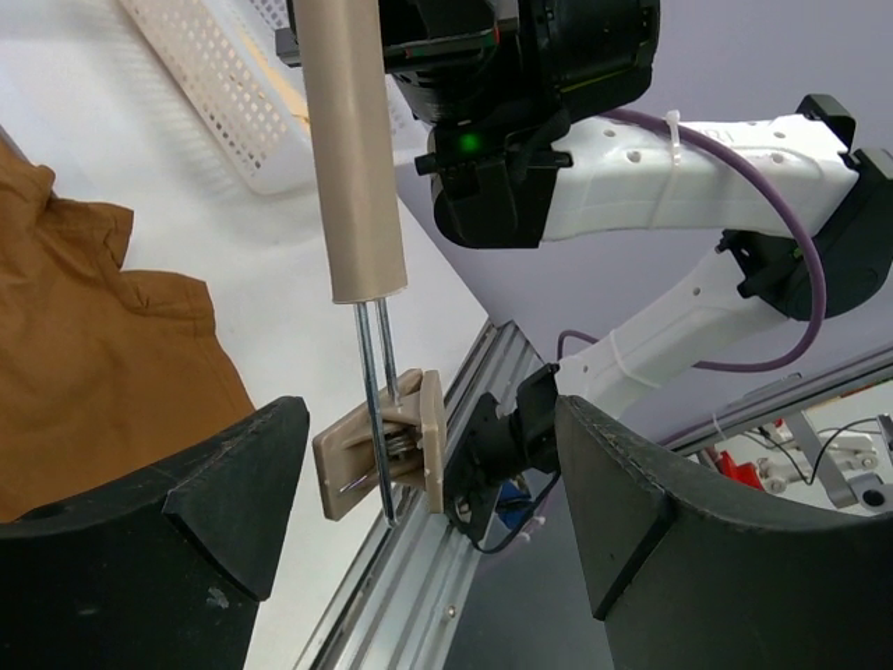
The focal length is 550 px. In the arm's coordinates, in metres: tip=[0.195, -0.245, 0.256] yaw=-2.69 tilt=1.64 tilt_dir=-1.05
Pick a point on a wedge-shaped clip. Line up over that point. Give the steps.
Wedge-shaped clip: pixel (416, 422)
Spot straight below the gripper: (75, 616)
Gap right in the image ~ -0.011 m, ignoring height (the point only appears right of the landing spot because of the viewpoint)
Gap up in the image ~ -0.017 m, ignoring height (the point only appears above the landing spot because of the viewpoint)
Image right, in the arm's axes = (cos(yaw), sin(yaw)) = (cos(-2.69), sin(-2.69)) = (-0.900, -0.436)
Image up, in the arm's axes = (-sin(yaw), cos(yaw)) = (0.436, -0.900)
Move = gap right * image right + gap up * image up = -0.011 * (-0.900, -0.436) + (-0.017) * (0.436, -0.900) = (0.002, 0.020) m
New position = tip + move = (0.195, -0.245) + (0.002, 0.020) = (0.197, -0.225) m
Length of the move = sqrt(0.002**2 + 0.020**2) = 0.02010 m
Lined up before the move (within 0.02 m)? 0.02010 >= 0.02, so no
